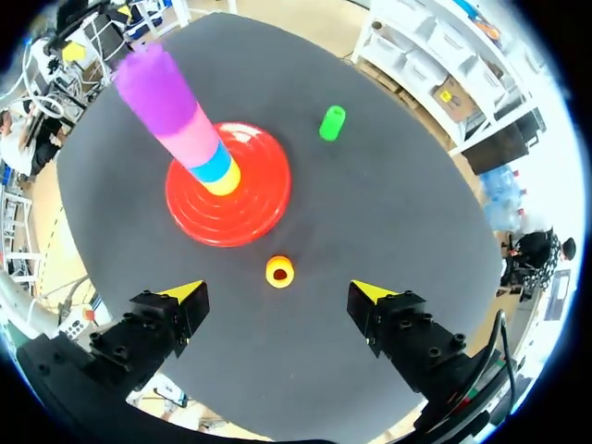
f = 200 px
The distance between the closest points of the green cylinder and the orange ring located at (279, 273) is 6.8 inches.
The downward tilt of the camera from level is 82 deg.
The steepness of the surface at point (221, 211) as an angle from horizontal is 3 deg.
